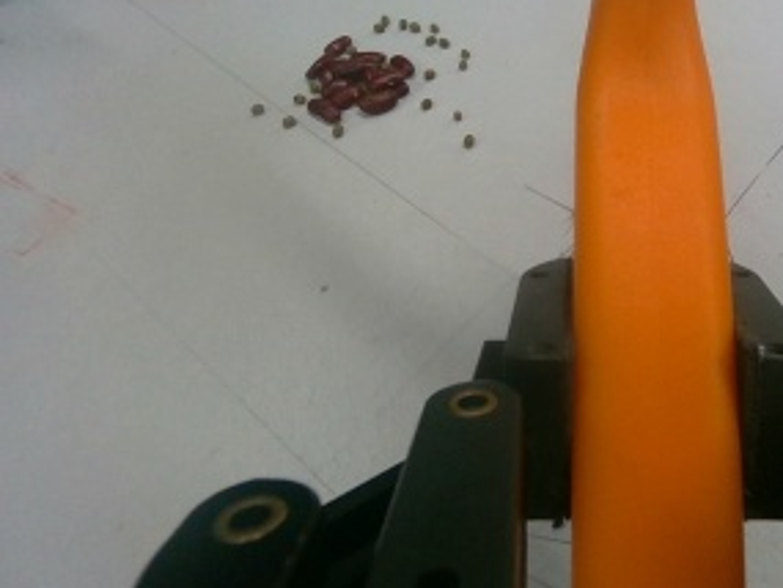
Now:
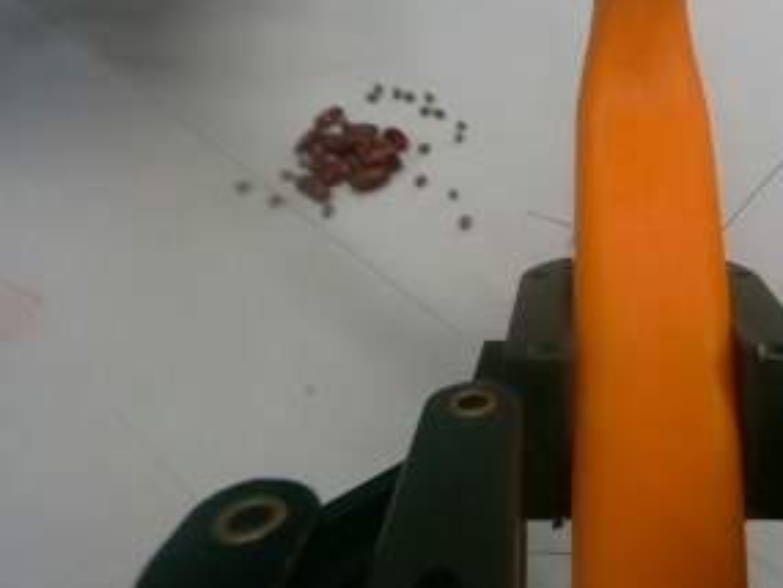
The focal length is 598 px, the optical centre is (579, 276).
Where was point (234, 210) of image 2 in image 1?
[250, 132]
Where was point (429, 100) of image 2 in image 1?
[435, 31]
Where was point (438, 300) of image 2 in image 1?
[444, 213]
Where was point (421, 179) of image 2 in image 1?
[427, 103]
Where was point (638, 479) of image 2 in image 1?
moved
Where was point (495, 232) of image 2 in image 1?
[499, 151]
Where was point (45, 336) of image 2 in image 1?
[78, 242]
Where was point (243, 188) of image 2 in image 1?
[257, 111]
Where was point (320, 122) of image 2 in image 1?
[330, 51]
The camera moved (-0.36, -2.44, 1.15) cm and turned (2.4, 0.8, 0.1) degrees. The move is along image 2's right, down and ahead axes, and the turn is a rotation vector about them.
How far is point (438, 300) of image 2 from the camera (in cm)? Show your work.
Same point in image 1: (444, 213)
Lens distortion: small
Corrected for the turn = (444, 213) rotated by (-2.4, -0.8, -0.1) degrees = (436, 238)
Disparity in y = 238 - 300 = -62 px
Pixels from centre = 238 - 276 = -38 px
Depth = (focal length × move down - pixels from centre × move ahead) / disparity = (598 × (-2.44) - (-38) × 1.15) / (-62) = (-1459.12 - (-43.7)) / (-62) = -1415.42 / (-62) = 22.8 cm
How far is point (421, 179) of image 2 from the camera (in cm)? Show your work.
Same point in image 1: (427, 103)
Lens distortion: small
Corrected for the turn = (427, 103) rotated by (-2.4, -0.8, -0.1) degrees = (420, 130)
Disparity in y = 130 - 179 = -49 px
Pixels from centre = 130 - 276 = -146 px
Depth = (focal length × move down - pixels from centre × move ahead) / disparity = (598 × (-2.44) - (-146) × 1.15) / (-49) = (-1459.12 - (-167.9)) / (-49) = -1291.22 / (-49) = 26.4 cm
